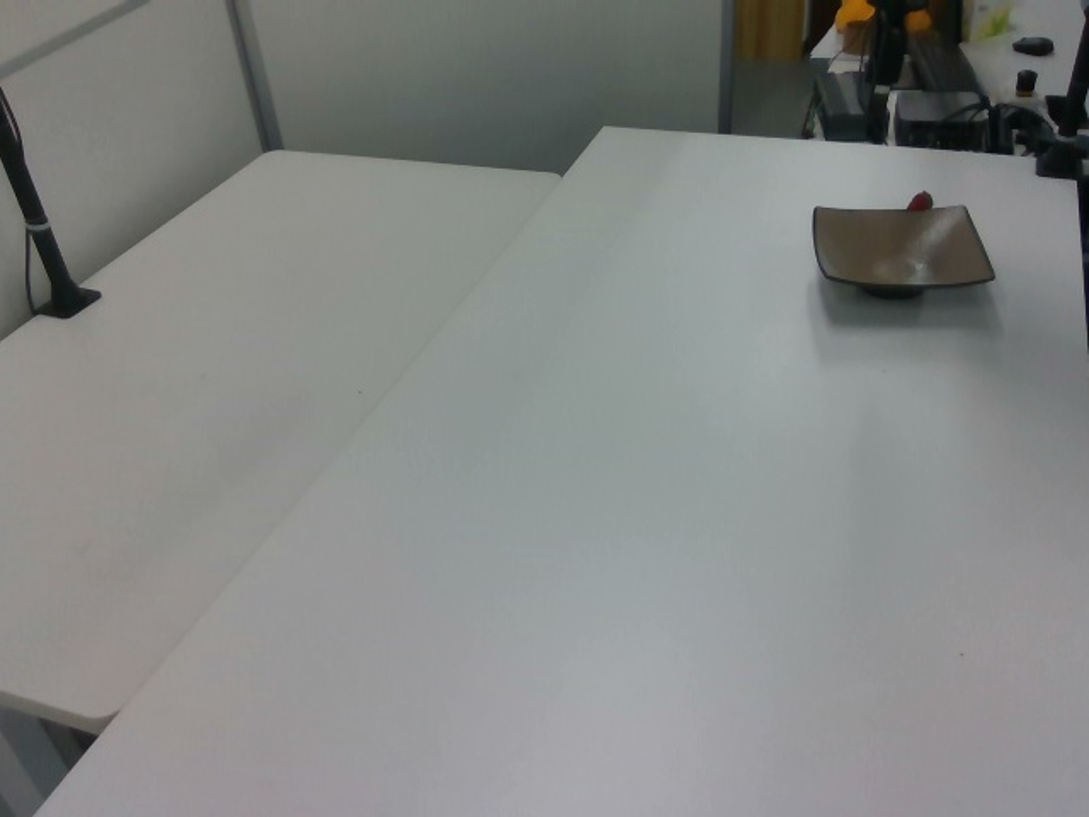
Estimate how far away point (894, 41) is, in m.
1.20
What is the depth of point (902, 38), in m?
1.19
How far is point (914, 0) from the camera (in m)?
1.20
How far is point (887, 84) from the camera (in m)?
1.23
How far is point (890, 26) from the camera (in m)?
1.22
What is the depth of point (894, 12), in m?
1.20
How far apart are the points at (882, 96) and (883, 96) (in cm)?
0.2
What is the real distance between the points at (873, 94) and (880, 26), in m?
0.08
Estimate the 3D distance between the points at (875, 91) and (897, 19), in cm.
8.4
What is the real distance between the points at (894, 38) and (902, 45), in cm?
1.3
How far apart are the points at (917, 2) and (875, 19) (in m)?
0.07
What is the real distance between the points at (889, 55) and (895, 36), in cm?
2.1
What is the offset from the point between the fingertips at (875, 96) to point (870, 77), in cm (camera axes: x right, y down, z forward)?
0.3, -3.3, 3.0
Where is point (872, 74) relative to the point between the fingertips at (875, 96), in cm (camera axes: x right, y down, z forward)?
0.4, -3.6, 2.7
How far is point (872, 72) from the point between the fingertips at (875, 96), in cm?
4.6
